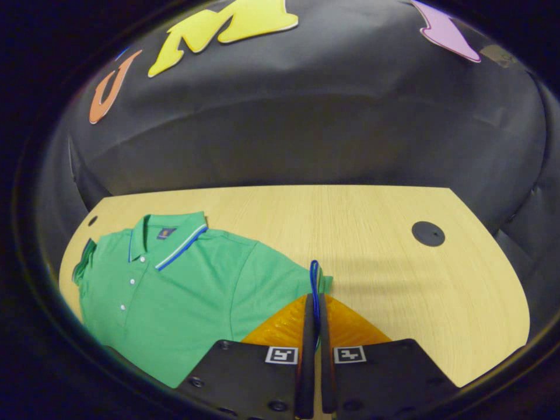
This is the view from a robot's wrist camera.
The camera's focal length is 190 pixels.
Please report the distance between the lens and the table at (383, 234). I'd say 21.9 cm.
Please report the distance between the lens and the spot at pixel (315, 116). I'd say 26.1 cm.
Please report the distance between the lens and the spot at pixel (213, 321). I'd say 14.8 cm.
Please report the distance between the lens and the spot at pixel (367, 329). I'd say 7.6 cm.
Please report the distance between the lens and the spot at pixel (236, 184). I'd say 38.5 cm.
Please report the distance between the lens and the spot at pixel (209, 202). I'd say 34.0 cm.
